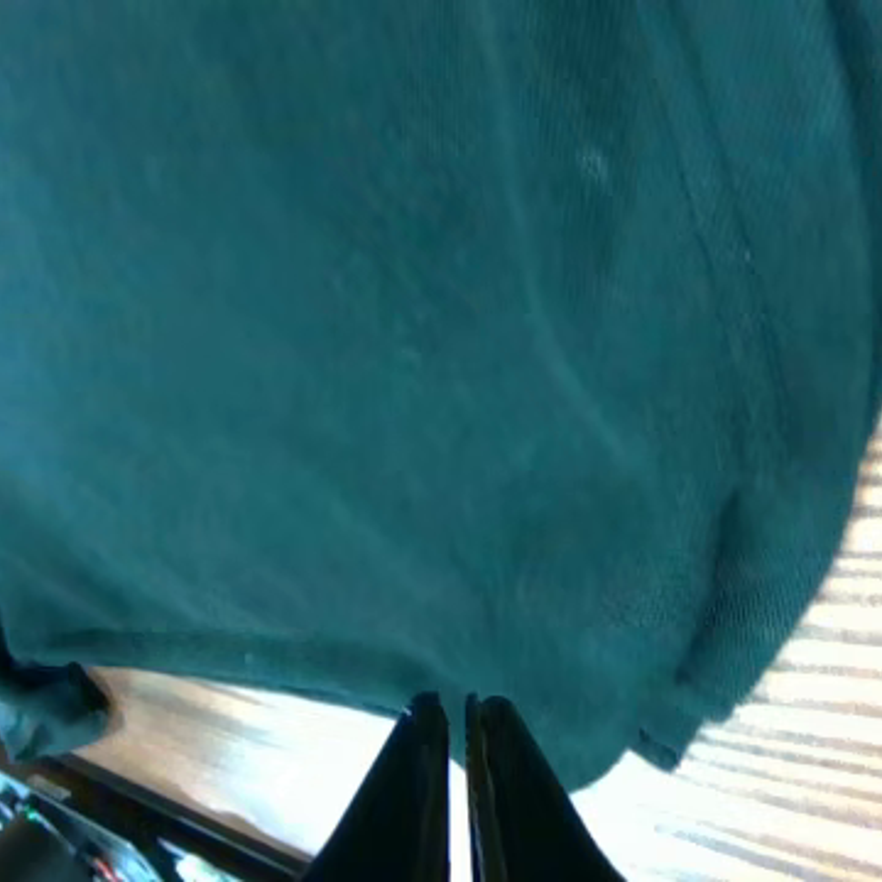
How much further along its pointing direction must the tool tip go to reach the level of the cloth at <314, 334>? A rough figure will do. ~0.08 metres
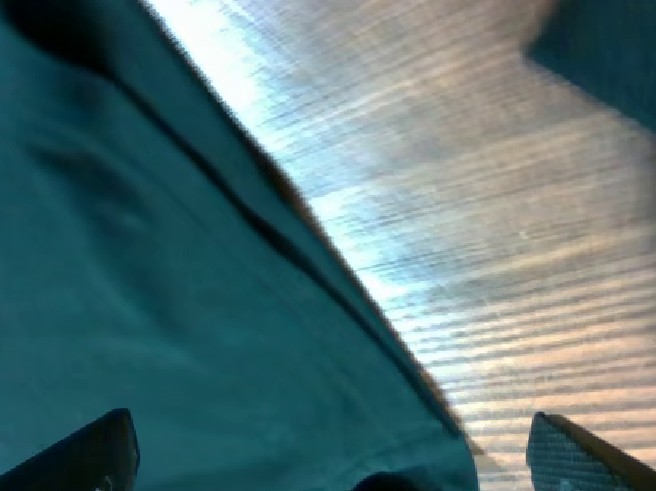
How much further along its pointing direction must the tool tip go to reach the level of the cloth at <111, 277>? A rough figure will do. ~0.06 metres
